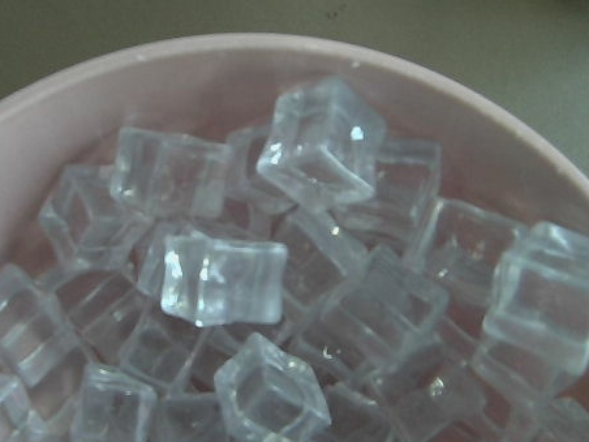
(1) Can you estimate how wide the ice near x=325, y=136 actually is (centimeters)?
Solution: 2.6
(2) How far away does the ice near x=325, y=136 sit from the point where this was shot (centimeters)?
Solution: 14.0
